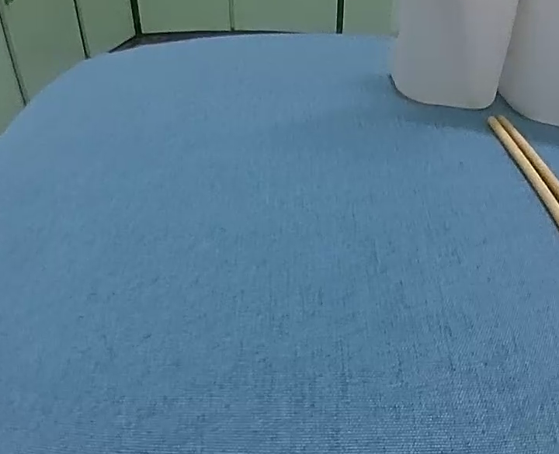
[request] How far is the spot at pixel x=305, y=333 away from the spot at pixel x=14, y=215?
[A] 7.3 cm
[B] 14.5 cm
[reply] [B] 14.5 cm
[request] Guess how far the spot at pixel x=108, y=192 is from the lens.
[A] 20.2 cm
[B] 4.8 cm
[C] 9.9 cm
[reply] [A] 20.2 cm
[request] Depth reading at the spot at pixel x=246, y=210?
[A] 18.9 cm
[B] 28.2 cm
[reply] [A] 18.9 cm
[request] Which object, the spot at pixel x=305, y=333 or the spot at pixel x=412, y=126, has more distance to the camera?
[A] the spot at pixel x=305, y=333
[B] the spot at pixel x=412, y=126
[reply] [B] the spot at pixel x=412, y=126
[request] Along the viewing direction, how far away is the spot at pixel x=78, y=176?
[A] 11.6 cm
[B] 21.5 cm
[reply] [B] 21.5 cm
